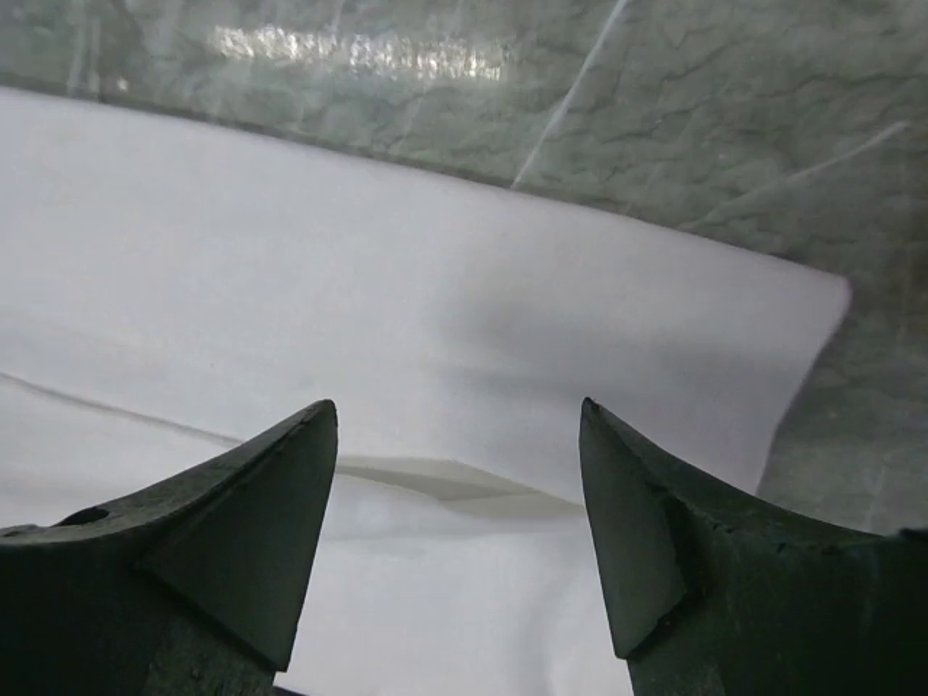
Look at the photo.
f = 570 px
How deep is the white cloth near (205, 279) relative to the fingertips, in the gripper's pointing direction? Approx. 73 mm
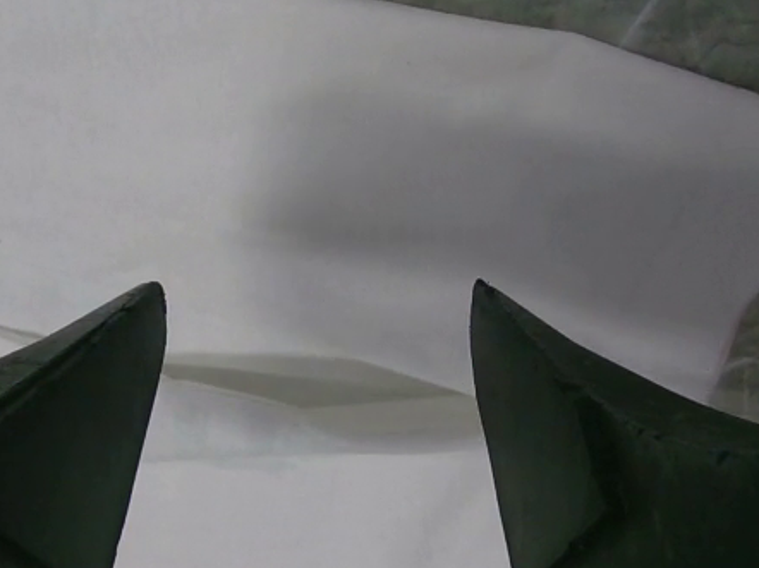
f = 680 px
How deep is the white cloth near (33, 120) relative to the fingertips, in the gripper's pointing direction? Approx. 53 mm
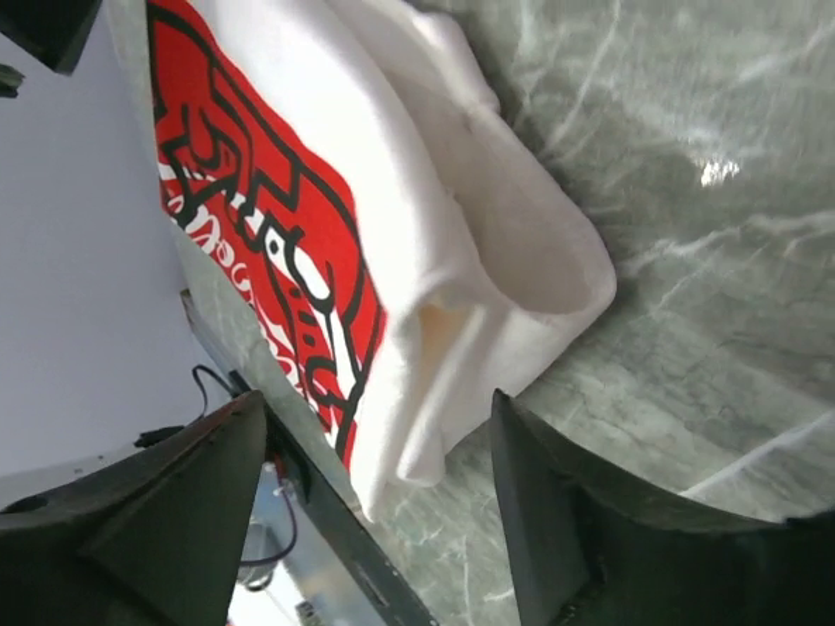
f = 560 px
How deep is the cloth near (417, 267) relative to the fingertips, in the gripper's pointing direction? Approx. 34 mm
